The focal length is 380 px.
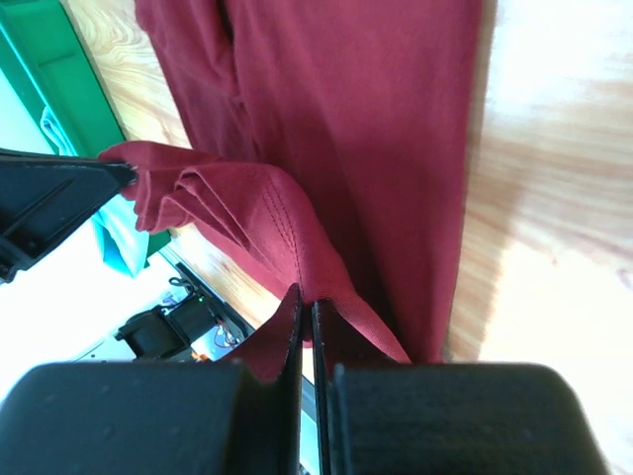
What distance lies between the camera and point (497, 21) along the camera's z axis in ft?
0.364

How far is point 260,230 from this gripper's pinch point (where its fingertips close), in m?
0.039

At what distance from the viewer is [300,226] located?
0.157 m

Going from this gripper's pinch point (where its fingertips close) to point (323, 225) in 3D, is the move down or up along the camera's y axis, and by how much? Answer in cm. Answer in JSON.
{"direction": "up", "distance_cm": 2.6}

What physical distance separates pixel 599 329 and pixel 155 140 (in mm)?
403

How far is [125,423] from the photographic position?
0.031 meters

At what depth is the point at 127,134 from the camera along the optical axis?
0.472m

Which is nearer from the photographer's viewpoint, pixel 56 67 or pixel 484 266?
pixel 484 266

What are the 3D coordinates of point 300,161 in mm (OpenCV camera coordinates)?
(-6, -39, 205)

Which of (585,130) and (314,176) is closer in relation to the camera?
(585,130)

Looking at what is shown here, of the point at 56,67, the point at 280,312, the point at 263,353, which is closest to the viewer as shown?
the point at 263,353

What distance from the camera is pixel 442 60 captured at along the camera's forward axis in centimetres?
12.3

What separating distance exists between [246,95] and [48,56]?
323mm

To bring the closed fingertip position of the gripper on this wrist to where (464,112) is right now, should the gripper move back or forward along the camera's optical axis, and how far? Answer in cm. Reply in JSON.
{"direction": "back", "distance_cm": 2.2}

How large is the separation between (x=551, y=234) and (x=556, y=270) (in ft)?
0.054

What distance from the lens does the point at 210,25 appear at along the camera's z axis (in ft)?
0.608

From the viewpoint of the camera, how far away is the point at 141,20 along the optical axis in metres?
0.225

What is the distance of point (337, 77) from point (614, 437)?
19.5cm

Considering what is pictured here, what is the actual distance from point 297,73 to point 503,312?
0.142m

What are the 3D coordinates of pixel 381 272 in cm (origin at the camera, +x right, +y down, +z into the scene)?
(3.7, 2.0, 20.5)

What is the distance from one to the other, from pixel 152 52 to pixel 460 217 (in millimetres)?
266

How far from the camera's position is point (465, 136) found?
0.131 metres

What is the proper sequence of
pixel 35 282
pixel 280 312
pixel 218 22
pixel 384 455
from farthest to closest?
pixel 35 282, pixel 218 22, pixel 280 312, pixel 384 455

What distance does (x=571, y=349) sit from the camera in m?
0.156

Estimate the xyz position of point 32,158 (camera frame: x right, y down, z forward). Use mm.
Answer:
(-170, -47, 229)

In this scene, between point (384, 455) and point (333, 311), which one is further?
point (333, 311)

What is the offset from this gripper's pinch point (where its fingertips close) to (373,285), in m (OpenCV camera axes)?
(0.036, 0.008, 0.071)
